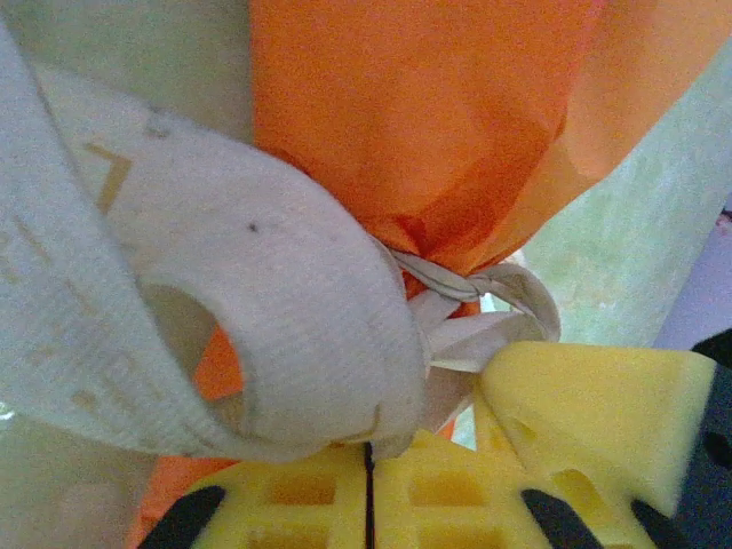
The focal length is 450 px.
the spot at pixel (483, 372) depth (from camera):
0.097 meters
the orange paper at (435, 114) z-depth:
0.085 meters
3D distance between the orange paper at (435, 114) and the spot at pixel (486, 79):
0.011 meters
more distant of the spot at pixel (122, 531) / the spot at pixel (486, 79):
The spot at pixel (122, 531)
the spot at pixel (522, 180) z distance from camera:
0.091 meters
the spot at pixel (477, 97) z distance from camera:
0.083 meters
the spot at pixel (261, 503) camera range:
0.061 meters
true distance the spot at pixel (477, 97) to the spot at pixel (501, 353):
0.054 meters
